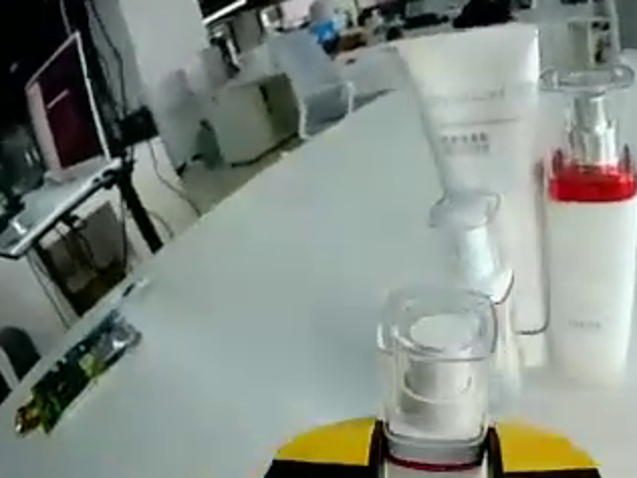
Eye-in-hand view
depth from camera for the surface at <597, 255>
Measure in cm. 14.2
Need to know the nearer one: the surface at <93, 109> or the surface at <125, 23>. surface at <93, 109>
is the surface at <156, 281> closer than 70 centimeters to the camera
Answer yes or no. yes
More than 20 centimeters between the camera and the surface at <561, 462>? Answer yes or no. no
Is the surface at <261, 152> nearer than 200 centimeters to the camera or not? Answer yes or no. no
Need depth of the surface at <563, 170> from the camera. Measure in cm. 14.3
Now find how far the surface at <156, 281> is from the surface at <597, 255>. Measure in cm. 50.0
